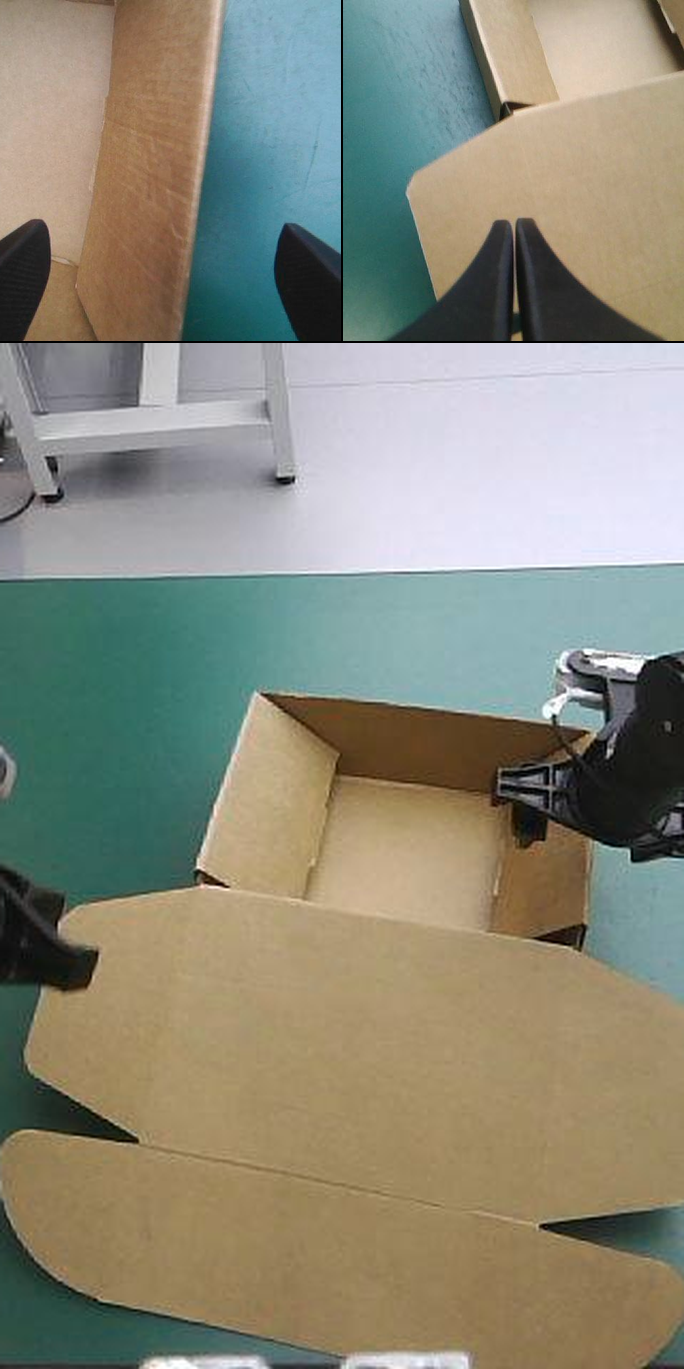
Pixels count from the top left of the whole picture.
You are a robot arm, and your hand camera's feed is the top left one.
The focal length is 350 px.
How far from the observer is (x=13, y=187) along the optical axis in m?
0.24

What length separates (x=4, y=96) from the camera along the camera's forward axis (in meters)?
0.24

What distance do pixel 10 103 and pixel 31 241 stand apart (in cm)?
16.1

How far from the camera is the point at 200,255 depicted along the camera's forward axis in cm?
23.2

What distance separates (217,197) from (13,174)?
0.14m

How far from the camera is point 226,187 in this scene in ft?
0.74

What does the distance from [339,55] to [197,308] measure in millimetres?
180

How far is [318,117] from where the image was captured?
0.21 meters

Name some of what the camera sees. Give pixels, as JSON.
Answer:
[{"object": "brown box", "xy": [153, 177]}]

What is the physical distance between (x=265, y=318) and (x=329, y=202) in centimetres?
8.3

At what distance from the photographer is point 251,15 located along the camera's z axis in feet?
0.70

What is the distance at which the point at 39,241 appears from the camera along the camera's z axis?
0.11m

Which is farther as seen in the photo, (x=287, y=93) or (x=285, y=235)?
(x=287, y=93)

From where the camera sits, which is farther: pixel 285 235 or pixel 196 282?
pixel 196 282

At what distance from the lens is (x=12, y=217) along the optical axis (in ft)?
0.80

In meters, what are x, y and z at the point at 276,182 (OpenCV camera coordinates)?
(0.065, 0.008, 0.220)

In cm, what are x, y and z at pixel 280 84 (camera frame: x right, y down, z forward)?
(6.7, -5.2, 21.4)

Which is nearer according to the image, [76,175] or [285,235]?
[285,235]
